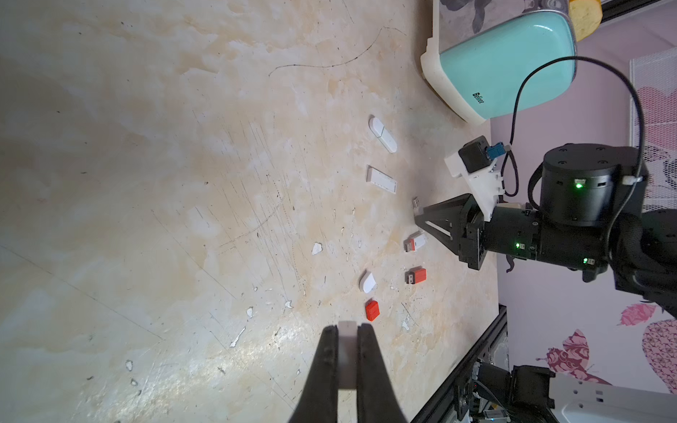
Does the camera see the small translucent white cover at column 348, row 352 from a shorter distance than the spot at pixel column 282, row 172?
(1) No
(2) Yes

(2) Yes

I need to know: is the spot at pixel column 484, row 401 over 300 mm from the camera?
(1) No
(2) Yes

(2) Yes

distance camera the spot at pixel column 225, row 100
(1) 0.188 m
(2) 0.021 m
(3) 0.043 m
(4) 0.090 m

(1) 0.188 m

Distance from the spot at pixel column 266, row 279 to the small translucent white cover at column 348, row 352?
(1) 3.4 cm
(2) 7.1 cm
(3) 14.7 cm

(3) 14.7 cm

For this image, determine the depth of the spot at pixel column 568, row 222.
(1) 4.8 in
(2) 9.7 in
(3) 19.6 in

(2) 9.7 in

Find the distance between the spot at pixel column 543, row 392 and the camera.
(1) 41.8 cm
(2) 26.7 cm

(1) 41.8 cm

